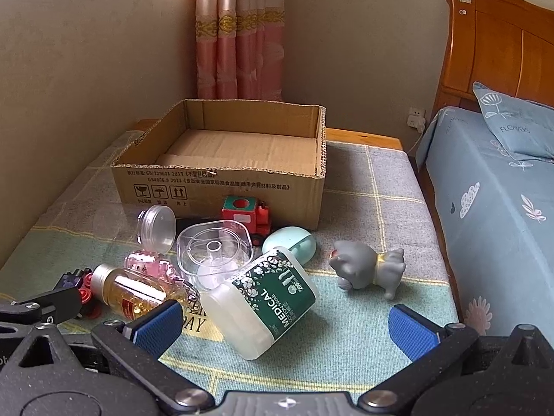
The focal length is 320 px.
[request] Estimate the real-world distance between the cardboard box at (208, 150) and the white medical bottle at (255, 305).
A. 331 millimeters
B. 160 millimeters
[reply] A
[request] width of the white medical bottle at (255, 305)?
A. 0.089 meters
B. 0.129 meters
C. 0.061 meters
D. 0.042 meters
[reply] C
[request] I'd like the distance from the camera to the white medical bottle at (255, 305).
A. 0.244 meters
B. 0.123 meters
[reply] A
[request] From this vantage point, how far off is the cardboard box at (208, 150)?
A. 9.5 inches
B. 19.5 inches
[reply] B
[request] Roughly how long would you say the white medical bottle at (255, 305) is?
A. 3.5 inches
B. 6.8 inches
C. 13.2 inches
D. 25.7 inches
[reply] A
